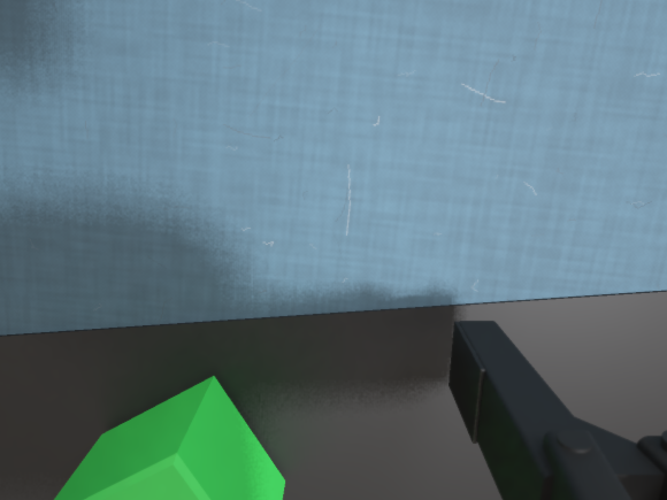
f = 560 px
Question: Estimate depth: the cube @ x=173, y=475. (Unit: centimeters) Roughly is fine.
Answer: 11 centimeters.

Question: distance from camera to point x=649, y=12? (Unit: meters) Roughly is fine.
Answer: Around 0.12 meters.

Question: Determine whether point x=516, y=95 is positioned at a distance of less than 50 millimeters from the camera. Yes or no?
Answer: no

